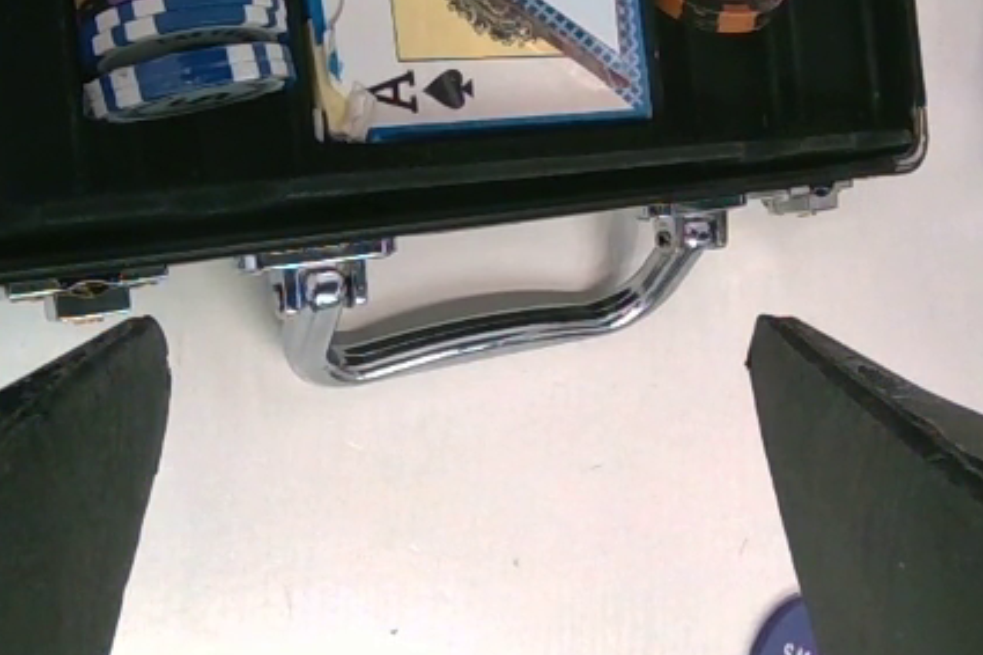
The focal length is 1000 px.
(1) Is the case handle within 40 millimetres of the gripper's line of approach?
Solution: nope
